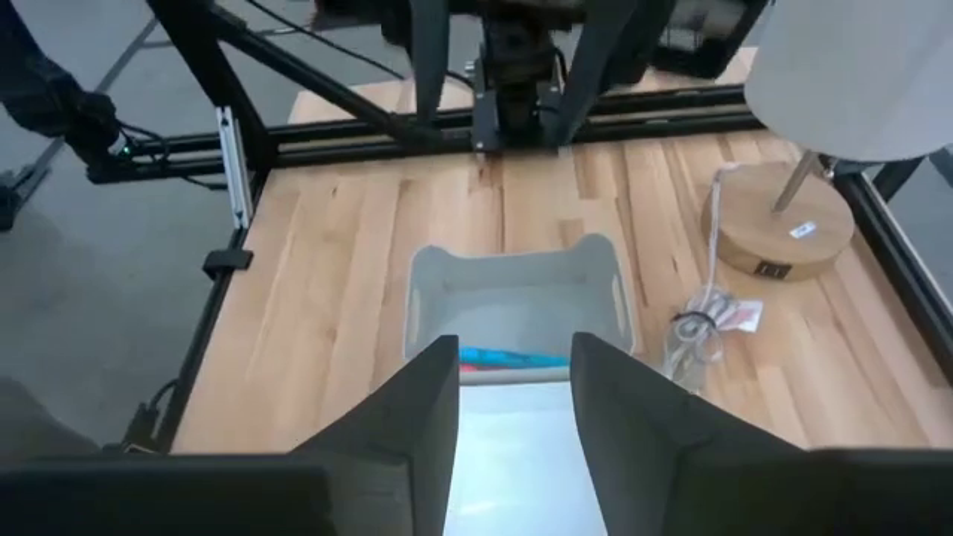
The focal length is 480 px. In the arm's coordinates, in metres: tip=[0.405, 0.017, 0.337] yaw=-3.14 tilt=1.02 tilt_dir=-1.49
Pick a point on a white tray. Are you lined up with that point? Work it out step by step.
White tray: at (511, 302)
Spot straight below the gripper: below the picture
Gap right in the picture ≈ -0.014 m
Gap up in the picture ≈ 0.234 m
Picture right, in the arm's axes = (cos(yaw), sin(yaw)) = (cos(-3.14), sin(-3.14)) = (-1.000, -0.002)
Picture up, in the arm's axes = (-sin(yaw), cos(yaw)) = (0.002, -1.000)
Move = gap right × picture right + gap up × picture up = -0.014 × (-1.000, -0.002) + 0.234 × (0.002, -1.000) = (0.014, -0.234) m
Target = tip + move = (0.405, 0.017) + (0.014, -0.234) = (0.419, -0.217) m
Distance to move = √(0.014² + (-0.234)²) = 0.234 m
Lined up (within 0.02 m)? 0.234 ≥ 0.02, so no
